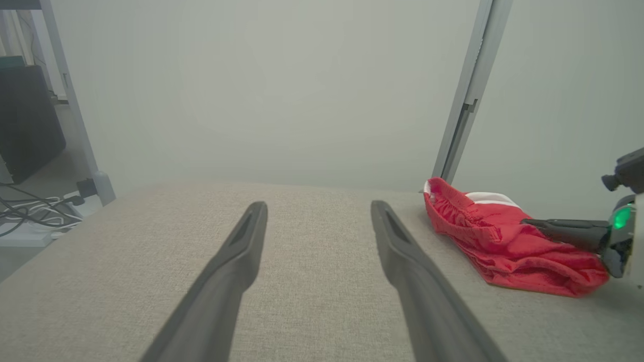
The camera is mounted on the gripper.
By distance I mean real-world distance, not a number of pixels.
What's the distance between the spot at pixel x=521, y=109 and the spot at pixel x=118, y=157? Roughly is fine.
A straight line from the spot at pixel x=521, y=109 to the spot at pixel x=118, y=157 would be 1.05 metres long.

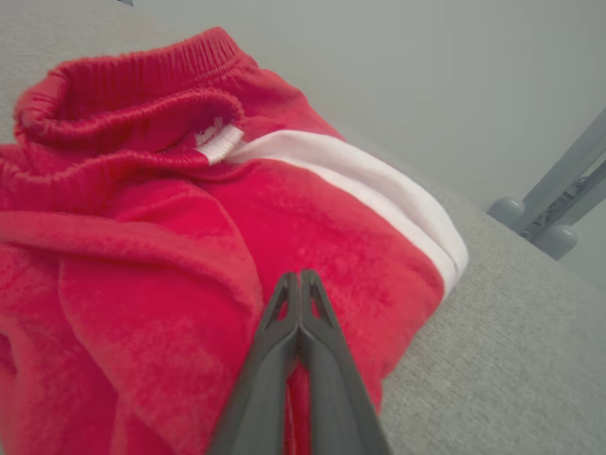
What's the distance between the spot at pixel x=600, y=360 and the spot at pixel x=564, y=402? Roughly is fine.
A straight line from the spot at pixel x=600, y=360 to the spot at pixel x=564, y=402 would be 0.05 metres long.

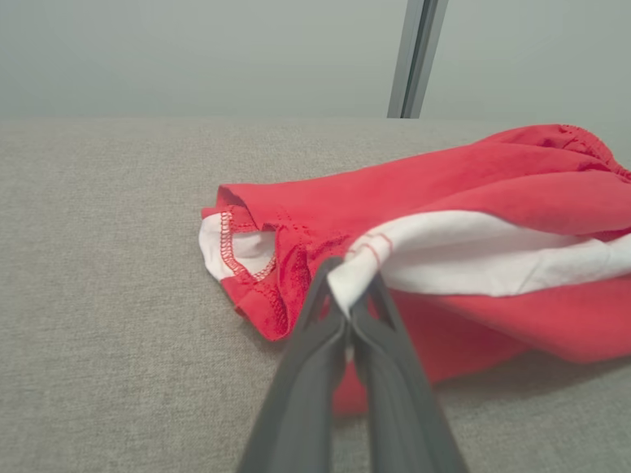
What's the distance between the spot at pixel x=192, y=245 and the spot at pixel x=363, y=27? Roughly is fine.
A straight line from the spot at pixel x=192, y=245 to the spot at pixel x=363, y=27 would be 0.52 metres long.

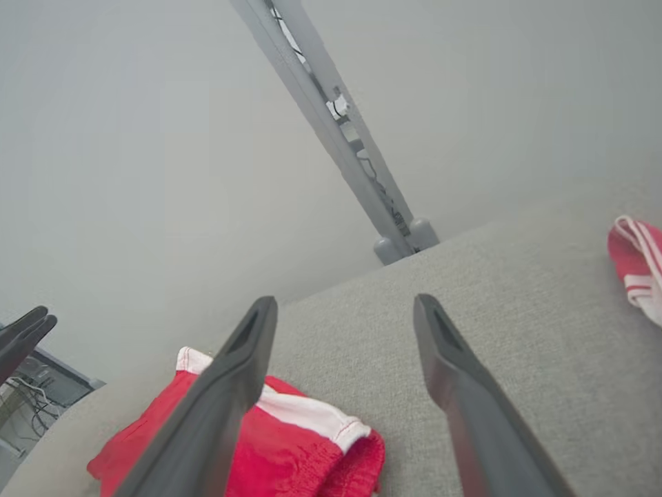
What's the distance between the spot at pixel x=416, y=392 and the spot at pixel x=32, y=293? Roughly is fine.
A straight line from the spot at pixel x=416, y=392 to the spot at pixel x=32, y=293 would be 0.92 metres long.

